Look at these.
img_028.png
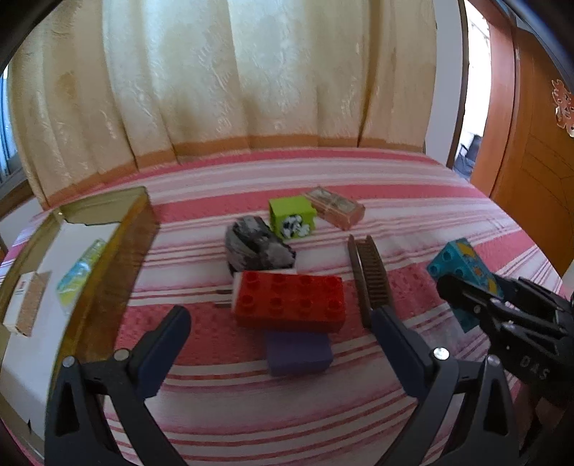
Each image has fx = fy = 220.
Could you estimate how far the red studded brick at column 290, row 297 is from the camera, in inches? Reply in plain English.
Its depth is about 4.8 inches.
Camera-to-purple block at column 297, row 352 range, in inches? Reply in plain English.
Depth: 4.6 inches.
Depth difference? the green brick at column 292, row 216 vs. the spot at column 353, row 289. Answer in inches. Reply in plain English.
Approximately 1.2 inches.
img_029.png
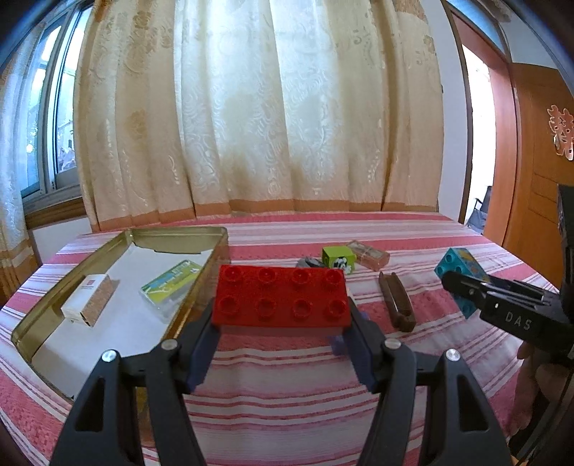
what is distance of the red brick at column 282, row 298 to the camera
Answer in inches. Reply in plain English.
About 3.7 inches from the camera.
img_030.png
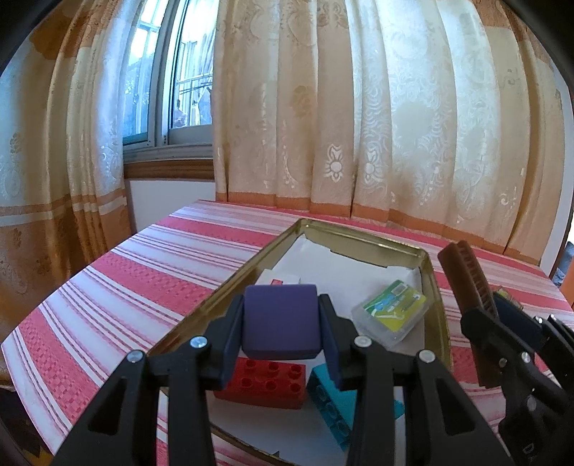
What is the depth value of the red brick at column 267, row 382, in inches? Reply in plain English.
Approximately 4.9 inches.
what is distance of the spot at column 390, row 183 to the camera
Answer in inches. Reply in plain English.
17.0 inches, roughly.
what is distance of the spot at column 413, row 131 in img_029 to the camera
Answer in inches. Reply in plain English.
It's 18.5 inches away.
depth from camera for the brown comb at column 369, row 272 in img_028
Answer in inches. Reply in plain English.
Roughly 6.7 inches from the viewpoint.
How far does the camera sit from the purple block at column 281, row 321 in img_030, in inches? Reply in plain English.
I'd estimate 4.0 inches.
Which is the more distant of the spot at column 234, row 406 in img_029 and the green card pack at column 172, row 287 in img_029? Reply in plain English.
The green card pack at column 172, row 287 in img_029 is more distant.
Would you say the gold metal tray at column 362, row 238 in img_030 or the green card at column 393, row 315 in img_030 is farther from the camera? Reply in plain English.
the gold metal tray
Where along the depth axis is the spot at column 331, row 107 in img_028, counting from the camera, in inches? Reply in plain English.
It's roughly 15.7 inches from the lens.
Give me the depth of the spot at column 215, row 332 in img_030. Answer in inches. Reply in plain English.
Around 3.3 inches.
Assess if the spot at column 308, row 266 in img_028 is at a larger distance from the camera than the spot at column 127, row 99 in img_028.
no
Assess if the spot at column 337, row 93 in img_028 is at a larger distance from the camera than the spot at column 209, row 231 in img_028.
yes
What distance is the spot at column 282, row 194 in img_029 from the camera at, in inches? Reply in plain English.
That's 20.5 inches.
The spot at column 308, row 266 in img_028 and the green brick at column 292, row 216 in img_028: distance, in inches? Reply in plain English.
About 1.9 inches, straight-line.
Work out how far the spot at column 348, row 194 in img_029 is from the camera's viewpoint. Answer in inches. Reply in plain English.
Looks like 21.9 inches.
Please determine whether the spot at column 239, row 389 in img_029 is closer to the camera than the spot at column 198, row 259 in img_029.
yes
